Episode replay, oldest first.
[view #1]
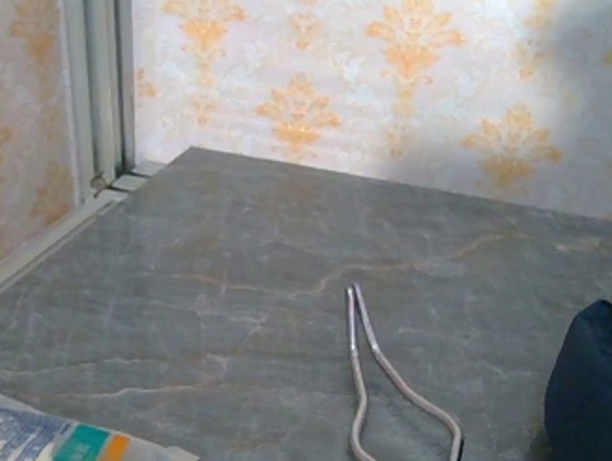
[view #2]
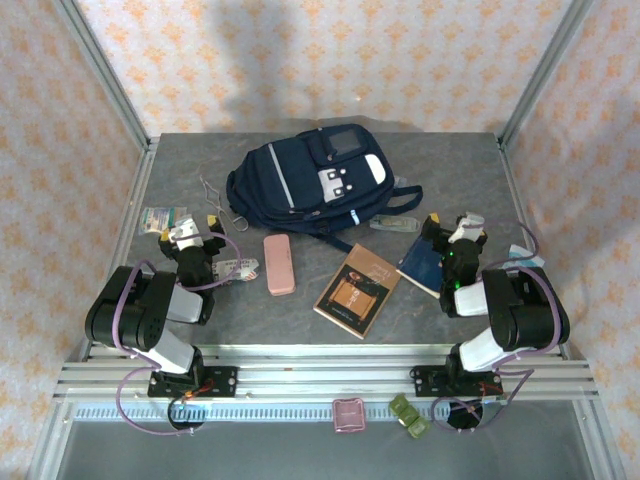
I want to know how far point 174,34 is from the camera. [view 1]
about 53.0 cm
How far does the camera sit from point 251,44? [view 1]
about 51.8 cm
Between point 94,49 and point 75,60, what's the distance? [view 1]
about 1.5 cm
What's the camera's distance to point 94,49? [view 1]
about 51.8 cm
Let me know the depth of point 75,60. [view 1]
about 51.4 cm
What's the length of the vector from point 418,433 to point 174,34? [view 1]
about 35.2 cm
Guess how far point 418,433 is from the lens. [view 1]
about 29.0 cm
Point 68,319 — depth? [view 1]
about 34.1 cm
